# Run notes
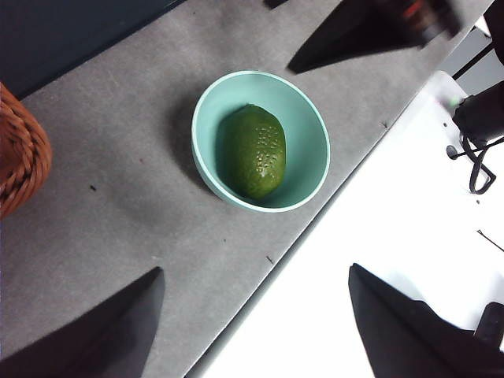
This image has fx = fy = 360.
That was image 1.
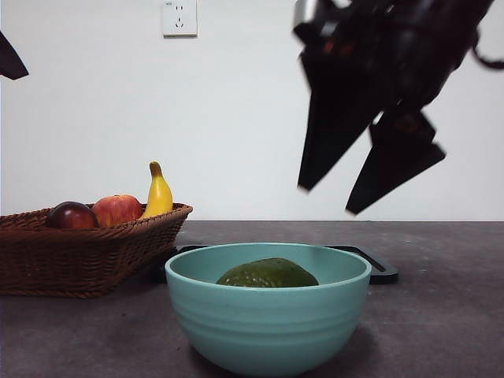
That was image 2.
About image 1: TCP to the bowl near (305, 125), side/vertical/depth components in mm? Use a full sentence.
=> In the tool frame, the bowl near (305, 125) is offset from the fingertips by 42 mm right, 12 mm up and 219 mm forward.
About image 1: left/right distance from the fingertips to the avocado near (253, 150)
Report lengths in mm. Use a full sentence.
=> To be in line with the avocado near (253, 150), the fingertips should slide 4 mm left.
